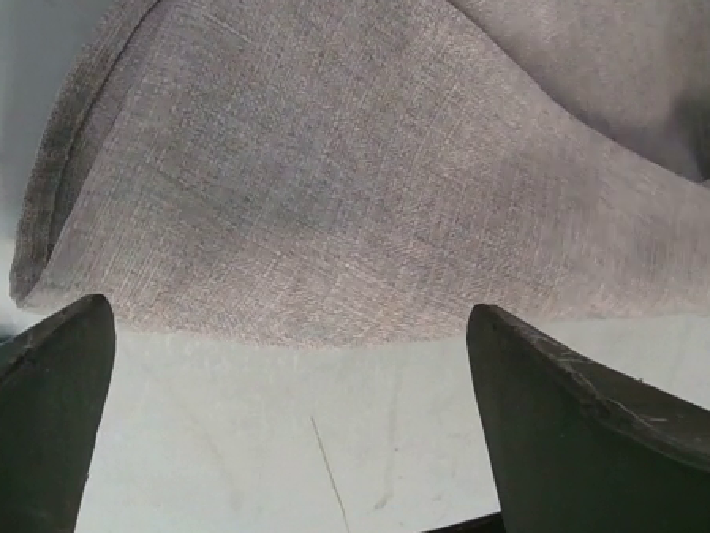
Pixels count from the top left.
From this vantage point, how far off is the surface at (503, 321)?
133 mm.
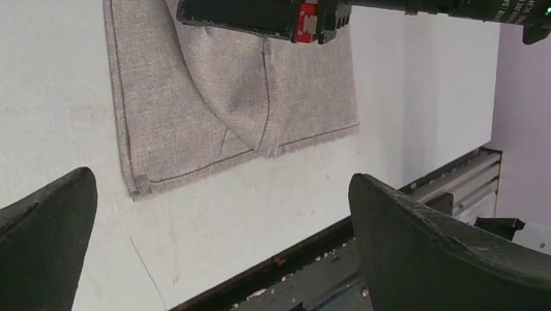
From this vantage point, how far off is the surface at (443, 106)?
655 mm.
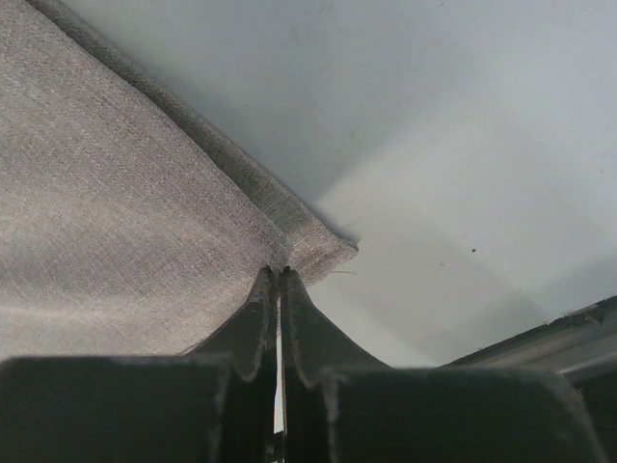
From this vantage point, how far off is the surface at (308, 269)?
172 mm.
